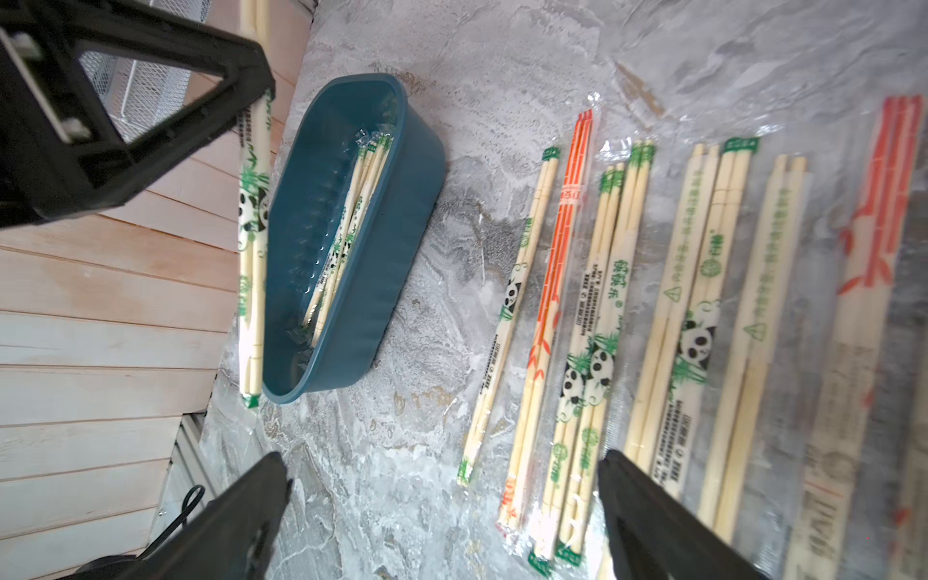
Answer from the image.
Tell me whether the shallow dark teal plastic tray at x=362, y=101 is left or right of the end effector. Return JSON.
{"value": "left"}
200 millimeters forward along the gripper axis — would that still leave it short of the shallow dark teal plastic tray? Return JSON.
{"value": true}
